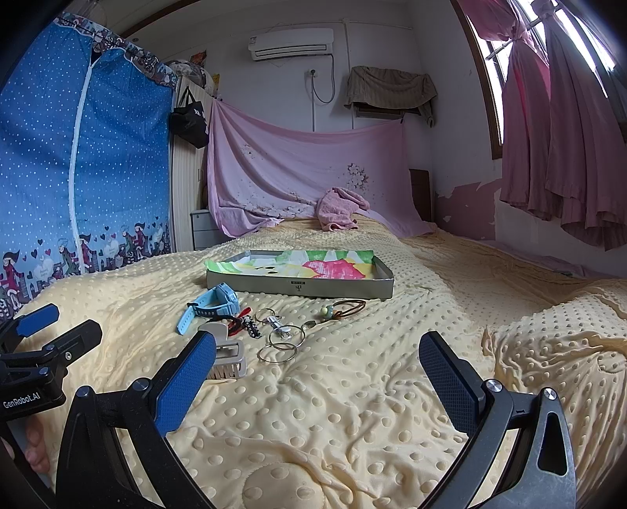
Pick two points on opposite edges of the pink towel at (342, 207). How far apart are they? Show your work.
Real size ≈ 35.5 cm
Edges: (316, 210), (369, 205)
Size in pixels = √((369 - 316)² + (210 - 205)²) = 53 px
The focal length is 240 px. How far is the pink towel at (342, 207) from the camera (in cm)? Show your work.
Distance = focal length · real size / size in pixels = 240 · 35.5 / 53 = 160.8 cm
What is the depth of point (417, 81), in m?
1.523
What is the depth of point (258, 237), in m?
1.112
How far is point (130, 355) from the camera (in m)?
0.218
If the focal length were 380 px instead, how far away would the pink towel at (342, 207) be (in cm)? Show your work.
Distance = focal length · real size / size in pixels = 380 · 35.5 / 53 = 254.5 cm
